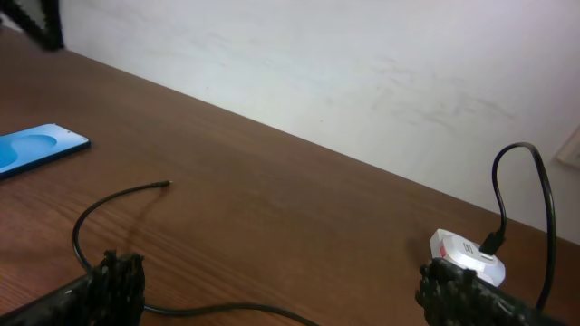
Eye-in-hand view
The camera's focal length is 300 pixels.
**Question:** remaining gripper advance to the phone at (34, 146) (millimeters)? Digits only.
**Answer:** 270

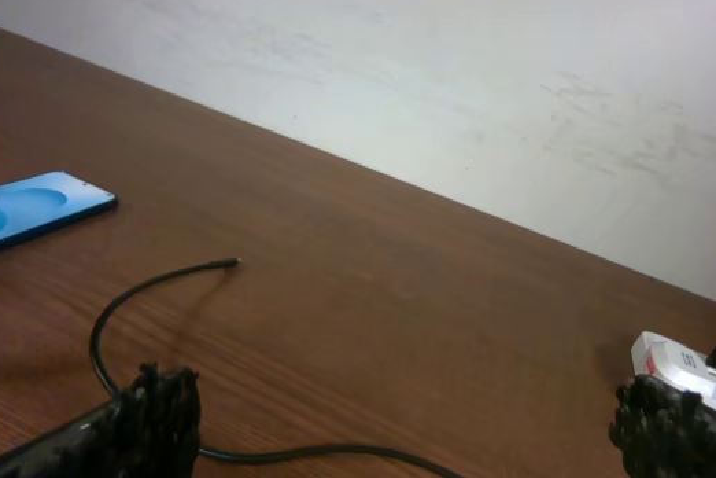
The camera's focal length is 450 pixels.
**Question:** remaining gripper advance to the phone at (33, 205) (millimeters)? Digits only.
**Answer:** 270

